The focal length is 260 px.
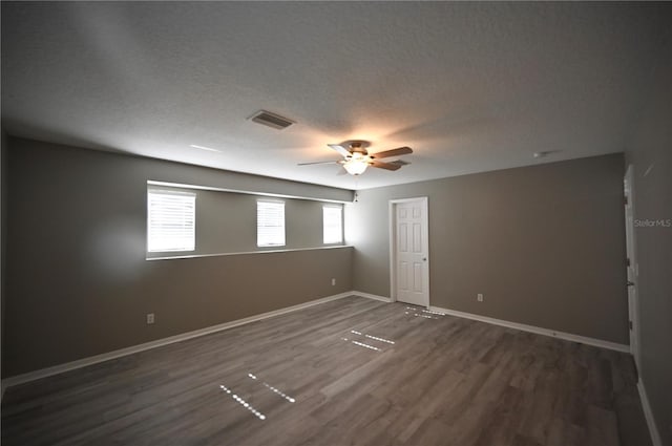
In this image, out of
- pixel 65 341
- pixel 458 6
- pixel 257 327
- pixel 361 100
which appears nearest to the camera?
pixel 458 6

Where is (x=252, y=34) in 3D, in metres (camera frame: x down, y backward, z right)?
(-0.93, -1.30, -0.41)

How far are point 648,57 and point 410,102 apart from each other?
4.24 ft

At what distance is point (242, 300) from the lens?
14.4ft

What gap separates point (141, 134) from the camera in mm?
2660

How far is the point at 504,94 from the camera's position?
190 centimetres

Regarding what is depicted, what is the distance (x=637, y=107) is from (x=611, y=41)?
1178 millimetres

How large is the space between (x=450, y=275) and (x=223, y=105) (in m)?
4.44

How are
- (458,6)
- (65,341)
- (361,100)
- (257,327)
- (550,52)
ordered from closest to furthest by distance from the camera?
1. (458,6)
2. (550,52)
3. (361,100)
4. (65,341)
5. (257,327)

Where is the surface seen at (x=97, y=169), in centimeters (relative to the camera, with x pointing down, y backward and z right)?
(-64, -314, -284)

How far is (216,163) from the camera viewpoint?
377 centimetres

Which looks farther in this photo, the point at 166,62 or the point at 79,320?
the point at 79,320

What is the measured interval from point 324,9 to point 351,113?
1.05 m

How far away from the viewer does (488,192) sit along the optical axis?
4379 mm

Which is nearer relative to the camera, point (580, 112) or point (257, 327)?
point (580, 112)

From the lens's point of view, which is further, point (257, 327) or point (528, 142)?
point (257, 327)

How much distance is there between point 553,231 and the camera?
378 cm

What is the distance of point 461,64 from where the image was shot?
5.09ft

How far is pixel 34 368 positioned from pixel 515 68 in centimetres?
498

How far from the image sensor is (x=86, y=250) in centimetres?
306

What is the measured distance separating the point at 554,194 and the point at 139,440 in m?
5.32

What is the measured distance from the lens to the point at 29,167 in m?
2.76

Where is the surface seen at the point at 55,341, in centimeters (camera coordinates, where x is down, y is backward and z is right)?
(128, -285, -302)
